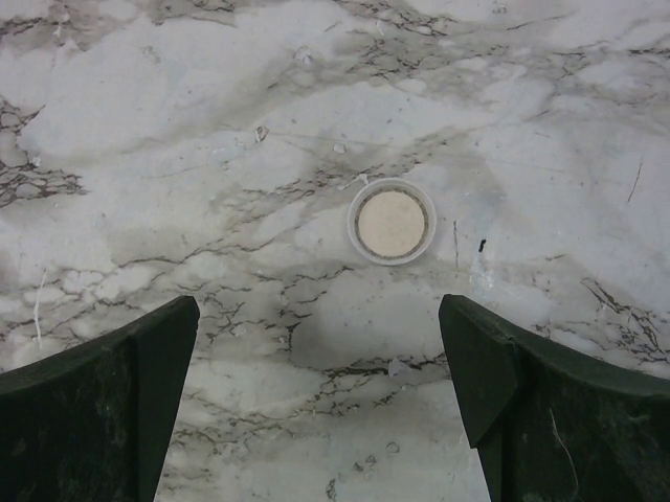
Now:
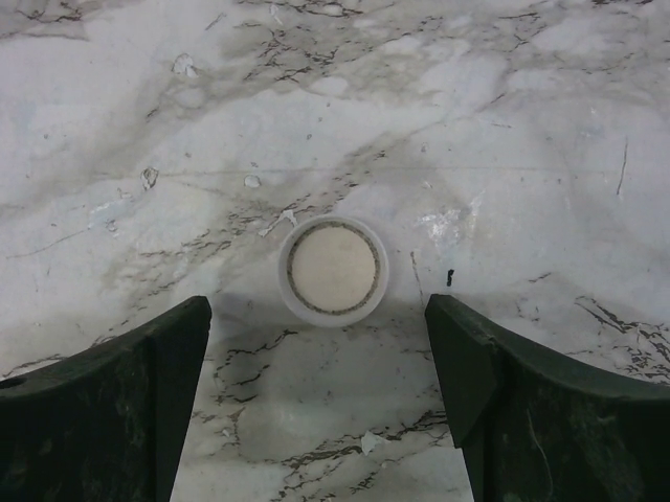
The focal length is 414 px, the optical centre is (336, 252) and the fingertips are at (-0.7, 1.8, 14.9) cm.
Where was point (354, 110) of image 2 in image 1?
[427, 106]
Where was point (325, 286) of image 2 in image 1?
[381, 236]
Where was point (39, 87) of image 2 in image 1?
[192, 55]
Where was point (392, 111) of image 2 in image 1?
[457, 111]
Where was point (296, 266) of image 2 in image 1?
[362, 216]
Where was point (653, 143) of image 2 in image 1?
[663, 166]
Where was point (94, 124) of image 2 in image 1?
[227, 88]
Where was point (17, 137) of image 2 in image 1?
[168, 89]
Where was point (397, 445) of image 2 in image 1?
[417, 373]
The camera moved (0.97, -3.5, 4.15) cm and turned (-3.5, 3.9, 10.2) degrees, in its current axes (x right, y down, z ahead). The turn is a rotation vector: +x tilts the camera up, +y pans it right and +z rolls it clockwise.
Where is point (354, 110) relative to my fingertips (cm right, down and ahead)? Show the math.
Same point in image 1: (427, 106)
Lens distortion: small
Corrected for the turn = (427, 106) rotated by (3.5, -3.9, -10.2) degrees = (370, 67)
Shift in y = 67 - 110 = -43 px
Pixels from centre = 67 - 252 = -185 px
Depth = (focal length * move down - pixels from centre * move ahead) / shift = (414 * (-3.5) - (-185) * 4.15) / (-43) = (-1449 - (-767.75)) / (-43) = -681.25 / (-43) = 15.8 cm
Right of the camera = (x - centre x) * depth / focal length = (354 - 336) * 15.8 / 414 = 0.7 cm
Down from the camera = (y - centre y) * depth / focal length = (110 - 252) * 15.8 / 414 = -5.4 cm
Offset = (right, down, depth) - fingertips = (0.7, -5.4, 15.8) - (-0.7, 1.8, 14.9) = (1.4, -7.2, 0.9) cm
If I closed now, would that point be between the fingertips? no
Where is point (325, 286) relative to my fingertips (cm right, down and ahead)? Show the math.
Same point in image 1: (381, 236)
Lens distortion: small
Corrected for the turn = (381, 236) rotated by (3.5, -3.9, -10.2) degrees = (347, 206)
Shift in y = 206 - 286 = -80 px
Pixels from centre = 206 - 252 = -46 px
Depth = (focal length * move down - pixels from centre * move ahead) / shift = (414 * (-3.5) - (-46) * 4.15) / (-80) = (-1449 - (-190.9)) / (-80) = -1258.1 / (-80) = 15.7 cm
Right of the camera = (x - centre x) * depth / focal length = (325 - 336) * 15.7 / 414 = -0.4 cm
Down from the camera = (y - centre y) * depth / focal length = (286 - 252) * 15.7 / 414 = 1.3 cm
Offset = (right, down, depth) - fingertips = (-0.4, 1.3, 15.7) - (-0.7, 1.8, 14.9) = (0.3, -0.5, 0.8) cm
If I closed now, would that point be between the fingertips? maybe
